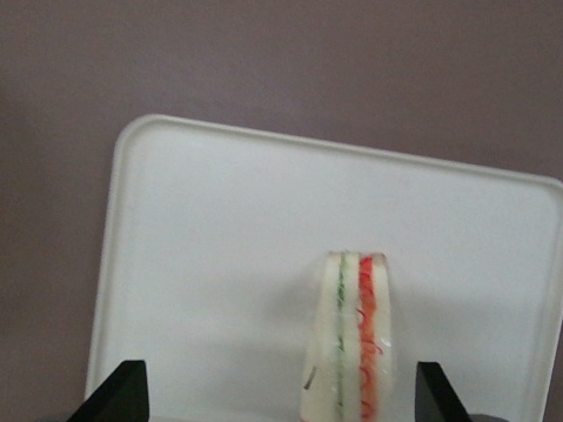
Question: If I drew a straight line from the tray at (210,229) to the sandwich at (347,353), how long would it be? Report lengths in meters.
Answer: 0.146 meters

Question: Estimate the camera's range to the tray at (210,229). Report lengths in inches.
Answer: 14.8 inches

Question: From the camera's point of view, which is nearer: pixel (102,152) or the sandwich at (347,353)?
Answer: The sandwich at (347,353)

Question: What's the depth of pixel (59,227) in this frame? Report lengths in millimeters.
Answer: 384 millimeters

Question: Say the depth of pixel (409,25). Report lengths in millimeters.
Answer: 362 millimeters

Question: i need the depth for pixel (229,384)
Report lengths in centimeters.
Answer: 38.0 centimeters

